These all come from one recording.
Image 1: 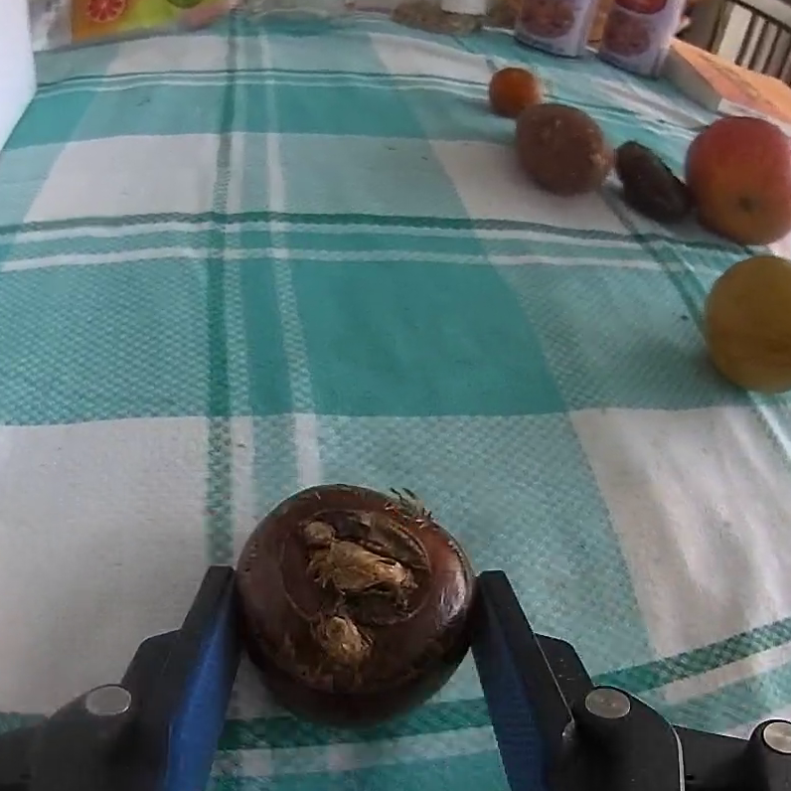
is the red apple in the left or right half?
Right.
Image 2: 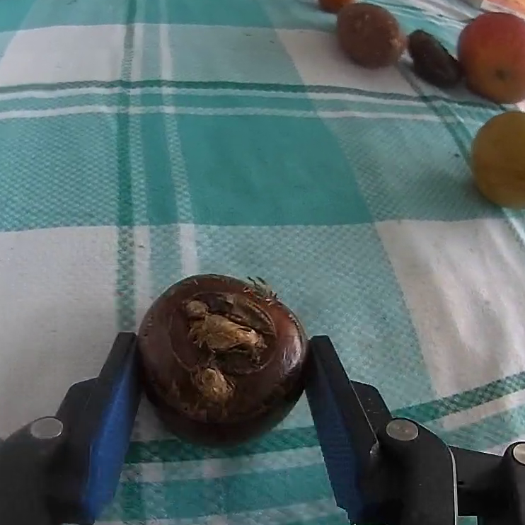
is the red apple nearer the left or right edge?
Right.
